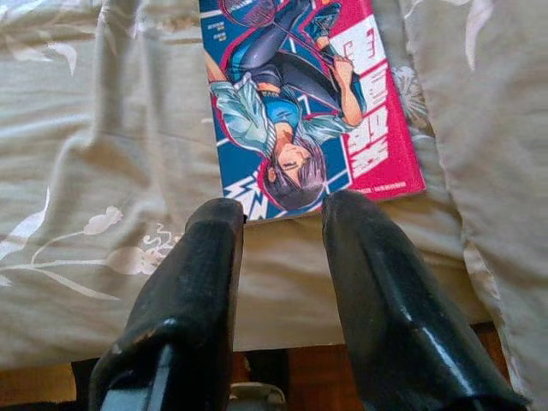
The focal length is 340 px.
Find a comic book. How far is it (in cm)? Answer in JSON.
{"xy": [309, 120], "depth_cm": 27.0}
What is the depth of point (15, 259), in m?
0.27
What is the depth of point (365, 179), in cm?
25.3
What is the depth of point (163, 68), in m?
0.30
